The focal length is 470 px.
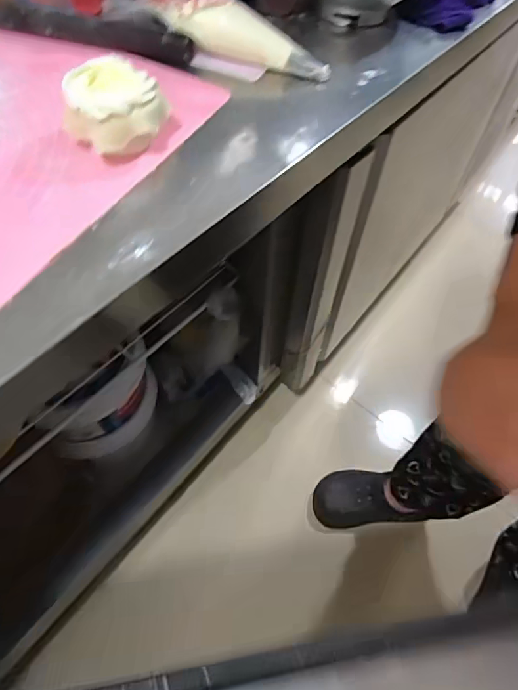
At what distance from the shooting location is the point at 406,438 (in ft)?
3.910

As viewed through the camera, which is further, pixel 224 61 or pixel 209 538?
pixel 209 538

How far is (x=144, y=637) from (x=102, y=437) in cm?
43.0

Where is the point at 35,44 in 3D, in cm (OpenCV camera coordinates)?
(-23.4, -31.7, 47.8)

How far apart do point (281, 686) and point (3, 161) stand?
1.327ft

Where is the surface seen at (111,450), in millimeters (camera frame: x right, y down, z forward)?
(-241, 169, 833)

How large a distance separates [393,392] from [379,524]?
35.0 cm

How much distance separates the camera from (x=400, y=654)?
0.277 m

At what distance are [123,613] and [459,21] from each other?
1155 mm

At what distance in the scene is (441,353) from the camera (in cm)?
132.0

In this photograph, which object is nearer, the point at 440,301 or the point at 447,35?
the point at 447,35

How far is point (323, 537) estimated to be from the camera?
3.522ft

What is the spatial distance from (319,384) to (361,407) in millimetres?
123

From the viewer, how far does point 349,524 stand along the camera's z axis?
102.2 centimetres

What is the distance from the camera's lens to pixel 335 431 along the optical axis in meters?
1.198

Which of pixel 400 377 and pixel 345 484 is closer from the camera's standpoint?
pixel 345 484

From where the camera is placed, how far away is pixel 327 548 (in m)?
1.063

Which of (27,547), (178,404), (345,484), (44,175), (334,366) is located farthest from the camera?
(334,366)

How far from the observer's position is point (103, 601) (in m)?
1.010

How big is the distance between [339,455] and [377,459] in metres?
0.093

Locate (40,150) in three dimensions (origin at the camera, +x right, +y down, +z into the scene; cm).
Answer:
(-17.9, -16.3, 38.5)

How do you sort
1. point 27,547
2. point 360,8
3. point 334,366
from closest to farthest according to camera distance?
point 360,8, point 27,547, point 334,366

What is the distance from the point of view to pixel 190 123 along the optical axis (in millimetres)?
414
